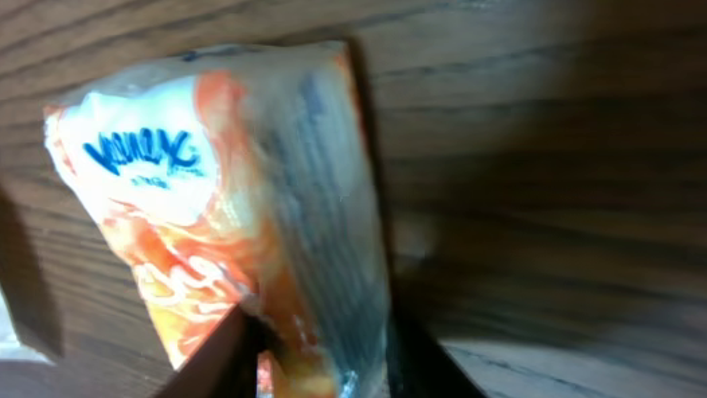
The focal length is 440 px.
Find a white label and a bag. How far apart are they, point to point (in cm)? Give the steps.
White label: at (137, 144), depth: about 6.6 cm
Bag: at (206, 144), depth: about 6.1 cm
Offset in the image plane: about 1.2 cm
Depth offset = 6.6 - 6.1 = 0.5 cm
Distance = sqrt(offset in the image plane^2 + depth offset^2) = sqrt(1.2^2 + 0.5^2) = 1.3 cm
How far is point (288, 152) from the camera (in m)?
0.065
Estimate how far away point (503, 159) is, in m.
0.073
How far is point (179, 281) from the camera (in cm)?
8.3
